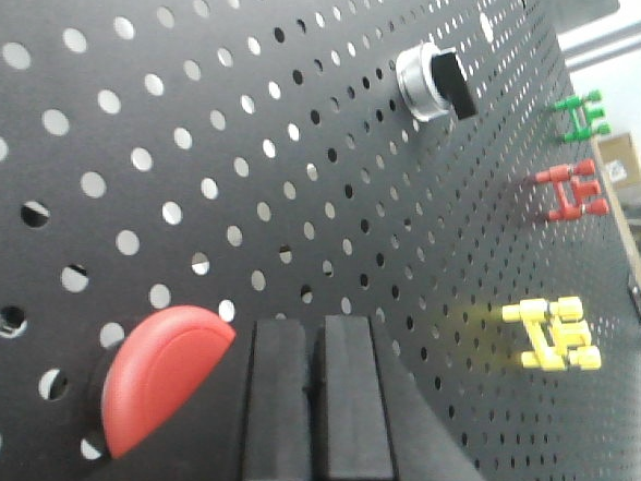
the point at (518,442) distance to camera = 0.32 metres
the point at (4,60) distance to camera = 0.12 metres
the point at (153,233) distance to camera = 0.14 metres
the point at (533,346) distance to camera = 0.33 metres
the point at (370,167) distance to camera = 0.24 metres
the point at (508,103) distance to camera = 0.43 metres
